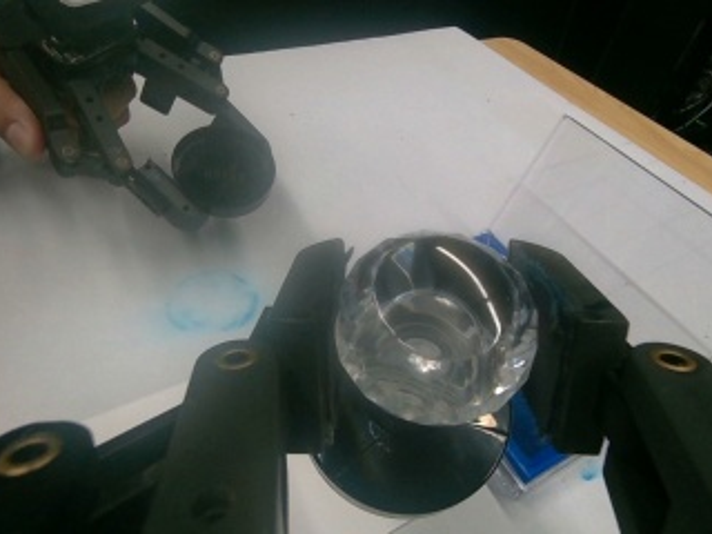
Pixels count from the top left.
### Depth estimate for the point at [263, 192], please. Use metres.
approximately 0.26 metres

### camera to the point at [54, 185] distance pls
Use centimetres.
approximately 33 centimetres

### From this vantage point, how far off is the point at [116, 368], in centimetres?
approximately 24 centimetres

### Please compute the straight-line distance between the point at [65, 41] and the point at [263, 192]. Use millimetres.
approximately 113 millimetres

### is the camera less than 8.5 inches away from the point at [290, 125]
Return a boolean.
false

